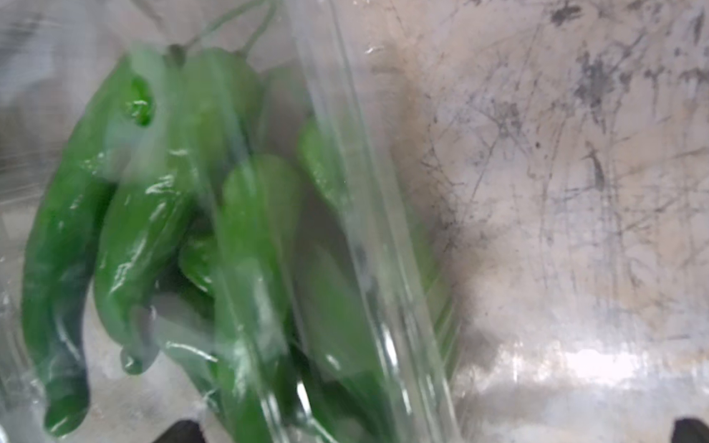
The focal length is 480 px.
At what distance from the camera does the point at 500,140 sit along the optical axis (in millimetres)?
127

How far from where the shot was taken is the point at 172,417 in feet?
0.754

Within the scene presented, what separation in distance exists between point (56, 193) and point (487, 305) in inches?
4.74

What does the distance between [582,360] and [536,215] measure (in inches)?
1.64

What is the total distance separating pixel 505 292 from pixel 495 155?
38 mm

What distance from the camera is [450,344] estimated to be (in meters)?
0.149

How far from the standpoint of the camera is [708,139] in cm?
10.1

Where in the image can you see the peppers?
(181, 216)

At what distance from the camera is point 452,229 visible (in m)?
0.141

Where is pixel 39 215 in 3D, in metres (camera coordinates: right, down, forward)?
(-0.083, -0.002, 0.146)

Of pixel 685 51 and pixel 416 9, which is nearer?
pixel 685 51

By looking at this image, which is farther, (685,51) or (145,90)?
(145,90)

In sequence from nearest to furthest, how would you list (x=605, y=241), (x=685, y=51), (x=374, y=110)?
(x=685, y=51) < (x=605, y=241) < (x=374, y=110)

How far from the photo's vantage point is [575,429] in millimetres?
138

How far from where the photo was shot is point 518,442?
0.487 feet

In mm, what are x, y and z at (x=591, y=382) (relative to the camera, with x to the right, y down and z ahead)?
(68, 43, 132)

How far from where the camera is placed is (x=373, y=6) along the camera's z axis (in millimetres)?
136

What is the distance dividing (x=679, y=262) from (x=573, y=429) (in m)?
0.057
